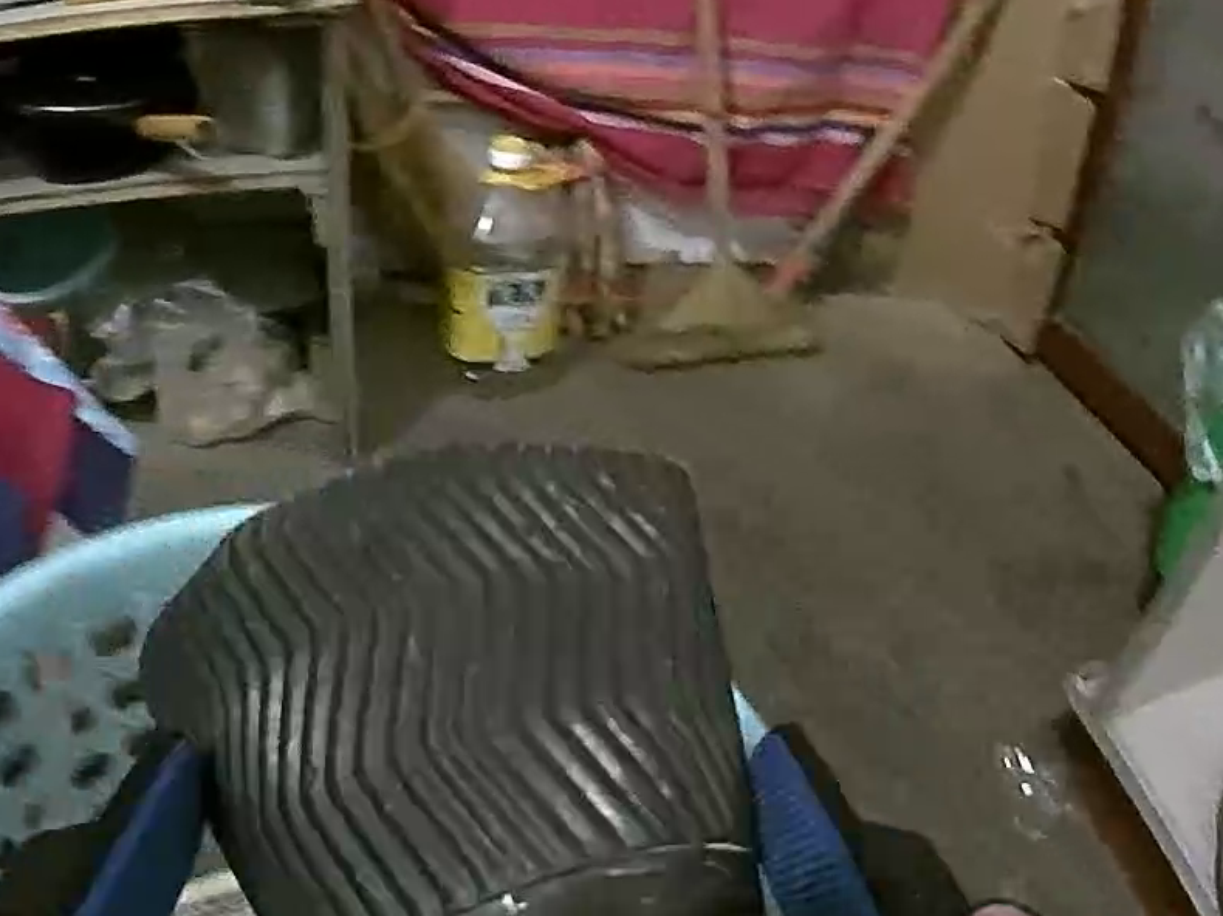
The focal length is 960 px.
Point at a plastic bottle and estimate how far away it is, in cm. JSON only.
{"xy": [507, 294], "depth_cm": 119.1}
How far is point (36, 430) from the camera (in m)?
0.425
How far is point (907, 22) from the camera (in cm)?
128.9
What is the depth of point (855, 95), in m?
1.360
